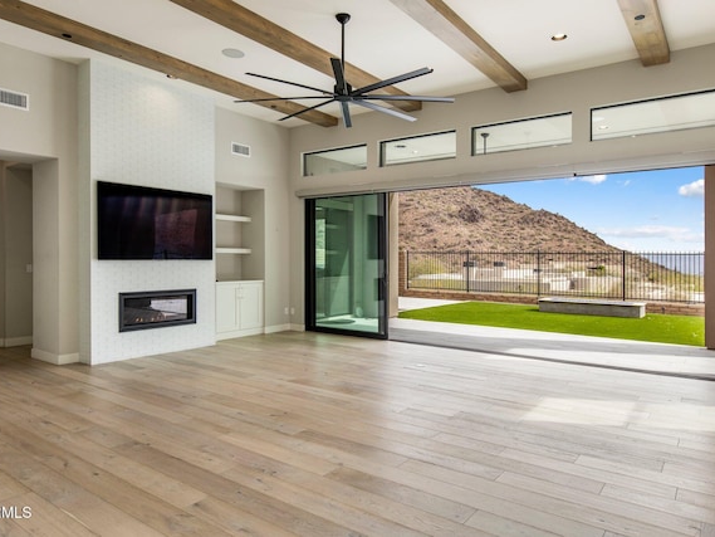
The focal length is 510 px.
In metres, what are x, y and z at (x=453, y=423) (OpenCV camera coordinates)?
(0.70, 1.14, 3.74)

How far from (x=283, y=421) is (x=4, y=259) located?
539cm

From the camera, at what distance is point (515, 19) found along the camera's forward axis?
186 inches

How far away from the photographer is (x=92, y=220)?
565cm

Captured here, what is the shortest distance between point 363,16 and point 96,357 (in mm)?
4611

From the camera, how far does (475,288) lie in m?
15.0

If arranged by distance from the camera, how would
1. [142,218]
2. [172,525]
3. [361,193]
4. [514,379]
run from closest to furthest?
[172,525]
[514,379]
[142,218]
[361,193]

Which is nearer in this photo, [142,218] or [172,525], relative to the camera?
[172,525]

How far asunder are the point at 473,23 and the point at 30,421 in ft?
16.5

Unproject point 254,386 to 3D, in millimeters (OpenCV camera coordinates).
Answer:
(-974, 1114, 4747)

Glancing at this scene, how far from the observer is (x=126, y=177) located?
5.98 metres

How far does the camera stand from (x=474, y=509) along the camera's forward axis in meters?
2.44

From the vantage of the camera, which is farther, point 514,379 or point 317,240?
point 317,240

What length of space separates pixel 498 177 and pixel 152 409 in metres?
4.72

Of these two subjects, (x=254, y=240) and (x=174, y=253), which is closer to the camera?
(x=174, y=253)

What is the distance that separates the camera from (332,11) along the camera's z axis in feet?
14.9

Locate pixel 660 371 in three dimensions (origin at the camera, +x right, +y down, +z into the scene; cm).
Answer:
(322, 110, 548)

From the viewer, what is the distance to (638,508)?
2.47 metres

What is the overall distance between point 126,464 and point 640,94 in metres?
5.93

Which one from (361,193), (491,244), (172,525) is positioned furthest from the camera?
(491,244)

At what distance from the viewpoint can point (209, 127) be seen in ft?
22.9

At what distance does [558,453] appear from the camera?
3.19 m

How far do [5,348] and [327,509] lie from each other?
6.13 meters
